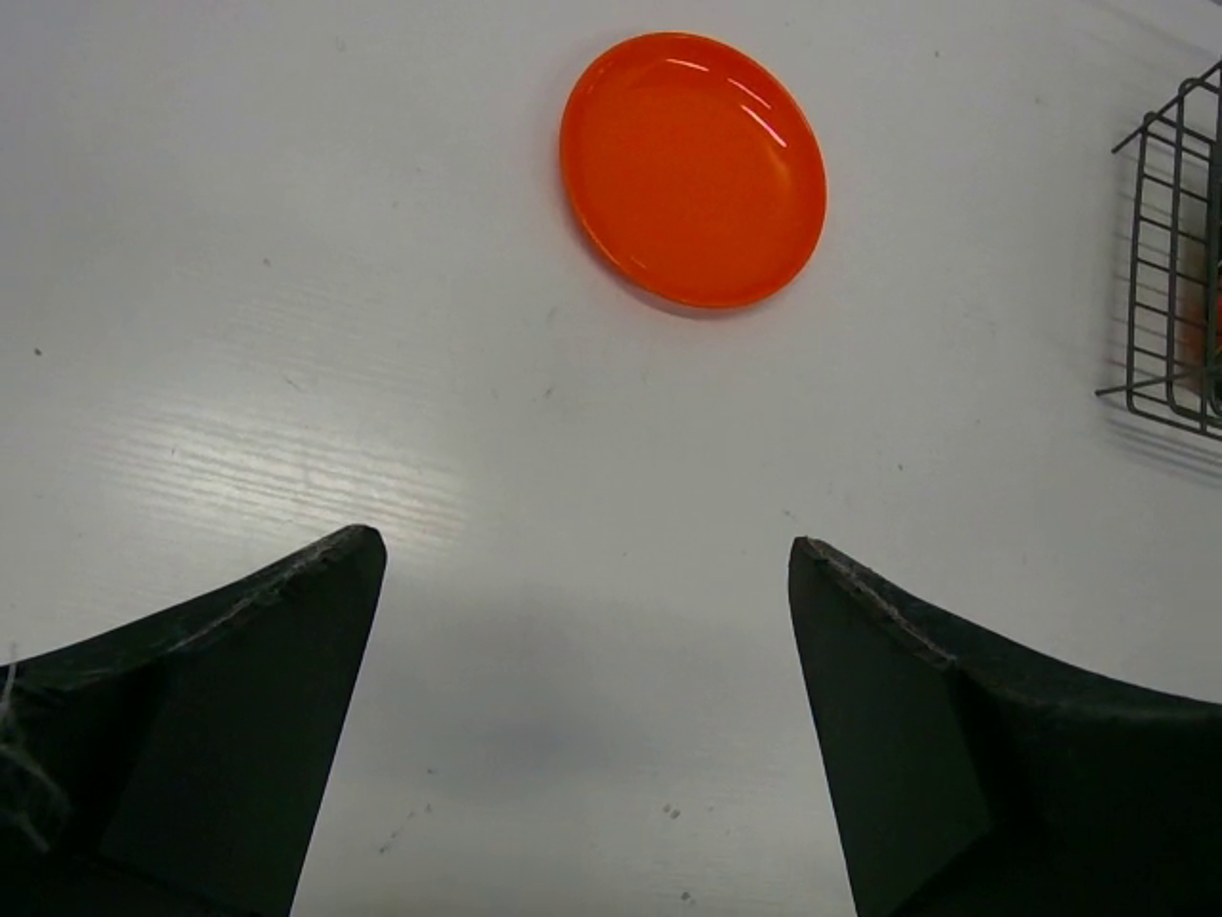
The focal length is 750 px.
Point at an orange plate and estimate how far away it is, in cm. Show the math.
Pixel: (690, 151)
Edge pixels: (627, 40), (757, 300)
Size in pixels = √((757 − 627)² + (300 − 40)²) = 291 px
True size ≈ 15.0 cm
Depth = focal length × true size / size in pixels = 750 × 15.0 / 291 = 38.7 cm
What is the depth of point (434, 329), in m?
0.354
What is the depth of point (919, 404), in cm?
43.4
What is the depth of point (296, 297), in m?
0.337
